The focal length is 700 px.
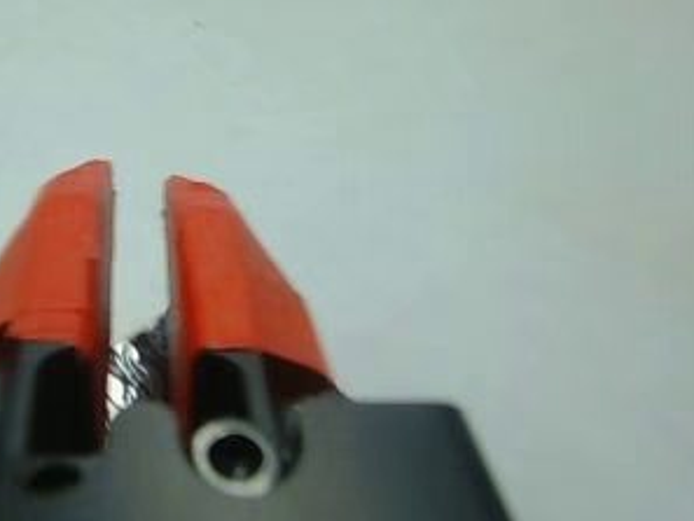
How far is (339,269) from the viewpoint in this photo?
0.20 metres

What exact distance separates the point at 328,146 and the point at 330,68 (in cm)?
5.7

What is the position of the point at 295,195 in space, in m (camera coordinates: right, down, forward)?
(-0.015, -0.020, 0.221)

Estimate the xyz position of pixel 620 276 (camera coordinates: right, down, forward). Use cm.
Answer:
(7.6, 0.5, 23.5)

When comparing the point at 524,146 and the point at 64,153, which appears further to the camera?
the point at 524,146

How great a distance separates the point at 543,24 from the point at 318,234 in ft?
0.75

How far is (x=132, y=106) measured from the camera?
23.2 centimetres

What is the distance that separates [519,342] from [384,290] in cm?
3.5

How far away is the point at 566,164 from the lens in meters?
0.28

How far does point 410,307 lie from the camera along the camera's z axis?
19.8 cm

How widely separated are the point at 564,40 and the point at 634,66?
1.25 inches

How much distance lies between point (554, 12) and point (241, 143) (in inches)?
9.15

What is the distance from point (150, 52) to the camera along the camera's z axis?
26.2cm

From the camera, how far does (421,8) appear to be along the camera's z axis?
0.36 m

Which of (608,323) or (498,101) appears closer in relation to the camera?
(608,323)

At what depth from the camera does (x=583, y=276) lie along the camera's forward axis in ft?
0.75

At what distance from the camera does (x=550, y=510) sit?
0.16 m

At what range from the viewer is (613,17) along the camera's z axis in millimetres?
419

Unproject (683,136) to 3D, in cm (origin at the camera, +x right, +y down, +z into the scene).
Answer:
(12.7, -4.9, 32.2)
